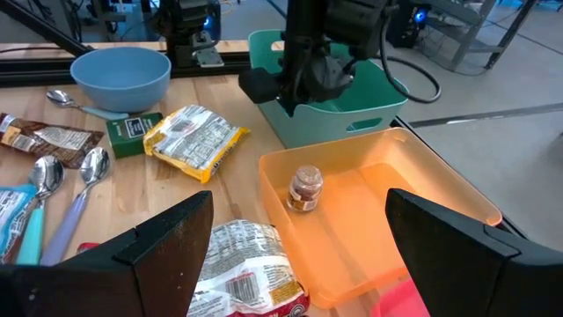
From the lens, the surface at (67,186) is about 14.5 inches away.
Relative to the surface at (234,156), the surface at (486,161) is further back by 59.6 inches.
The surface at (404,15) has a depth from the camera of 124.0 inches.
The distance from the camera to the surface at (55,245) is 12.1 inches.
